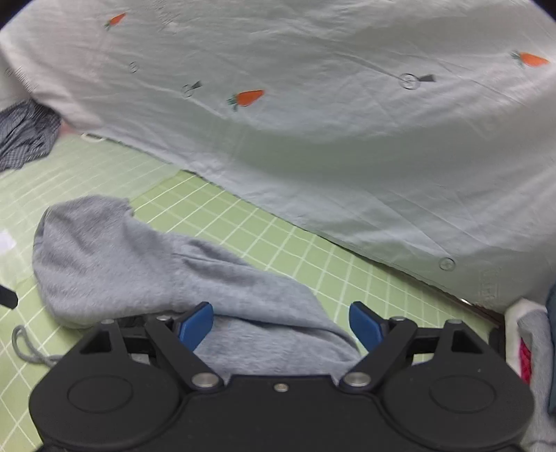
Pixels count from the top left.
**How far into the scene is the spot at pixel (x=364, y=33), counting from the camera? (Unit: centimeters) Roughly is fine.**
Approximately 28 centimeters

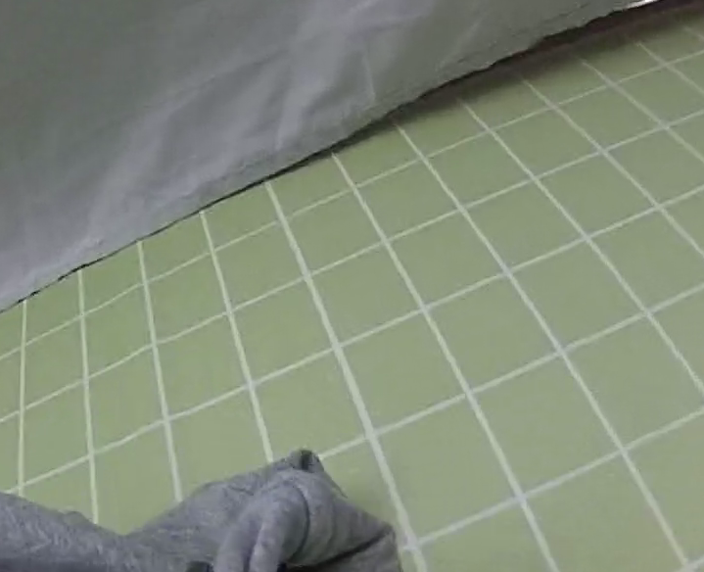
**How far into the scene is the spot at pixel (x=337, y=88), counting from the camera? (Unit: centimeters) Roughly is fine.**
Approximately 37 centimeters

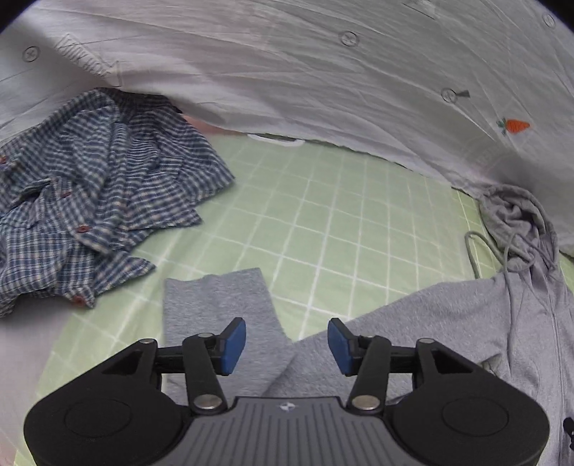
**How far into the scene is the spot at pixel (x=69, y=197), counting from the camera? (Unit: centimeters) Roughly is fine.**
Approximately 23 centimeters

